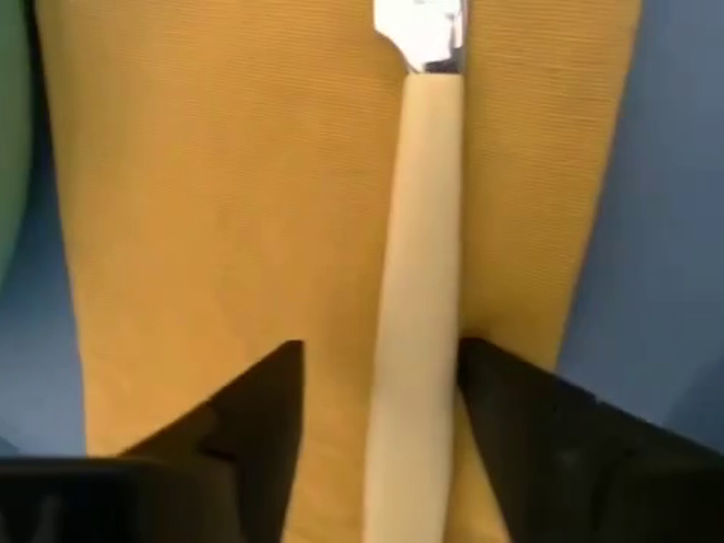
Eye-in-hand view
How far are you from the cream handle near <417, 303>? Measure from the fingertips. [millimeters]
Roughly 25 millimeters.

